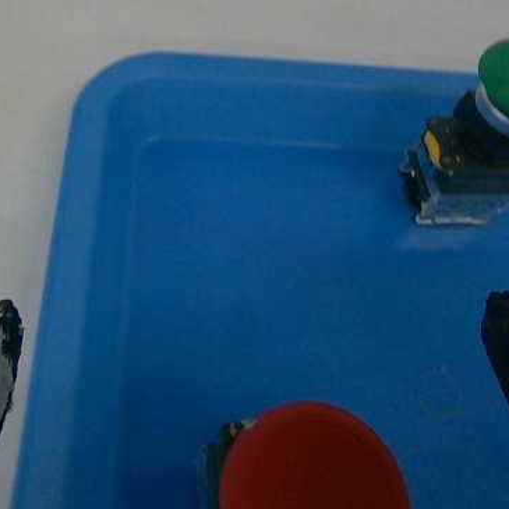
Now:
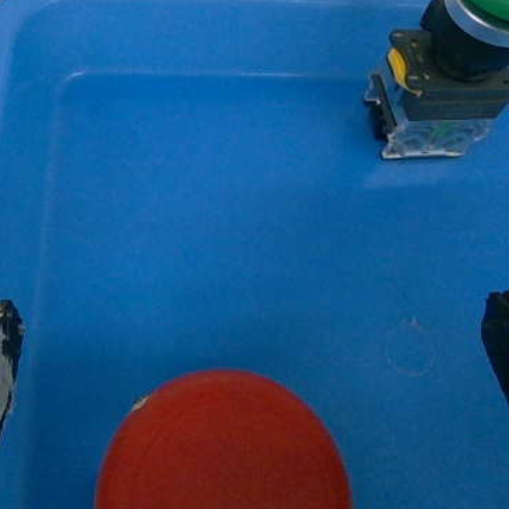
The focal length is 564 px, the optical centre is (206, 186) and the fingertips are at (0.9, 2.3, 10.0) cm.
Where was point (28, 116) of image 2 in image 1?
[117, 174]
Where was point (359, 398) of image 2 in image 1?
[397, 435]
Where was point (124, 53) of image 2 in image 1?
[194, 122]
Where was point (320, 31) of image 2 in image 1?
[363, 110]
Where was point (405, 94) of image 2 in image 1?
[438, 171]
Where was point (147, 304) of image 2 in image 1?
[215, 340]
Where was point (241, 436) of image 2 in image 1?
[327, 453]
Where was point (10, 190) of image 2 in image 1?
[105, 237]
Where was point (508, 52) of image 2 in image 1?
out of view
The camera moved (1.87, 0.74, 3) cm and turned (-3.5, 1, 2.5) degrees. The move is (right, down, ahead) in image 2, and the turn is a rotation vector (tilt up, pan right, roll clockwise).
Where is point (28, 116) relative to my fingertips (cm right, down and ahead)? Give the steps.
In image 1: (117, 174)
Lens distortion: small
Corrected for the turn = (117, 174) rotated by (3.5, -1, -2.5) degrees = (105, 144)
Shift in x = 105 - 28 = 77 px
Pixels from centre = 105 - 206 = -101 px
Depth = (focal length · move right - pixels from centre · move ahead) / shift = (564 · 1.87 - (-101) · 3) / 77 = (1054.68 - (-303)) / 77 = 1357.68 / 77 = 17.6 cm
Right of the camera = (x - centre x) · depth / focal length = (28 - 206) · 17.6 / 564 = -5.6 cm
Down from the camera = (y - centre y) · depth / focal length = (116 - 186) · 17.6 / 564 = -2.2 cm
From the fingertips = (right, down, depth) - fingertips = (-5.6, -2.2, 17.6) - (0.9, 2.3, 10.0) = (-6.5, -4.5, 7.6) cm
Between the fingers? no
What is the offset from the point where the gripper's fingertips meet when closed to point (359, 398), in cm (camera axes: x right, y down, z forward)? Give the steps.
In image 1: (397, 435)
Lens distortion: small
Corrected for the turn = (397, 435) rotated by (3.5, -1, -2.5) degrees = (391, 386)
Shift in x = 391 - 359 = 32 px
Pixels from centre = 391 - 206 = 185 px
Depth = (focal length · move right - pixels from centre · move ahead) / shift = (564 · 1.87 - 185 · 3) / 32 = (1054.68 - 555) / 32 = 499.68 / 32 = 15.6 cm
Right of the camera = (x - centre x) · depth / focal length = (359 - 206) · 15.6 / 564 = 4.2 cm
Down from the camera = (y - centre y) · depth / focal length = (398 - 186) · 15.6 / 564 = 5.9 cm
From the fingertips = (right, down, depth) - fingertips = (4.2, 5.9, 15.6) - (0.9, 2.3, 10.0) = (3.3, 3.6, 5.6) cm
Between the fingers? no
